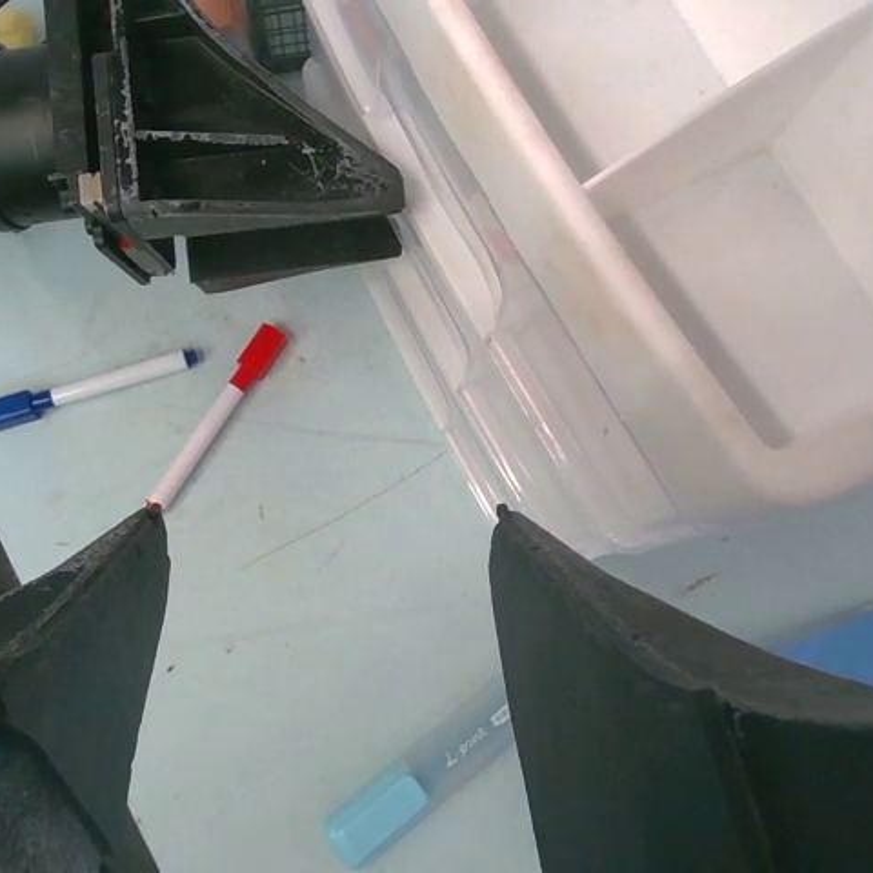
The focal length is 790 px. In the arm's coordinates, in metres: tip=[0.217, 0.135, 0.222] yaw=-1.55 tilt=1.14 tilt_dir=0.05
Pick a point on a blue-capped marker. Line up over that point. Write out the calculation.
Blue-capped marker: pixel (20, 408)
Where the gripper would land: (353, 587)
Error right in the image: about -0.157 m
Error up in the image: about 0.083 m
Image right, in the arm's axes = (cos(yaw), sin(yaw)) = (cos(-1.55), sin(-1.55)) = (0.021, -1.000)
Image up, in the arm's axes = (-sin(yaw), cos(yaw)) = (1.000, 0.021)
Move = error right * image right + error up * image up = -0.157 * (0.021, -1.000) + 0.083 * (1.000, 0.021) = (0.080, 0.159) m
New position = tip + move = (0.217, 0.135) + (0.080, 0.159) = (0.297, 0.294) m
Length of the move = sqrt(0.080^2 + 0.159^2) = 0.178 m
Lined up to begin with (within 0.02 m)? 0.178 >= 0.02, so no
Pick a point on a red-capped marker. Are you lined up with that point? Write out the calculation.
Red-capped marker: pixel (268, 344)
Where the gripper would land: (353, 587)
Error right in the image: about -0.040 m
Error up in the image: about 0.113 m
Image right, in the arm's axes = (cos(yaw), sin(yaw)) = (cos(-1.55), sin(-1.55)) = (0.021, -1.000)
Image up, in the arm's axes = (-sin(yaw), cos(yaw)) = (1.000, 0.021)
Move = error right * image right + error up * image up = -0.040 * (0.021, -1.000) + 0.113 * (1.000, 0.021) = (0.112, 0.042) m
New position = tip + move = (0.217, 0.135) + (0.112, 0.042) = (0.329, 0.177) m
Length of the move = sqrt(0.112^2 + 0.042^2) = 0.120 m
Lined up (within 0.02 m)? 0.120 >= 0.02, so no
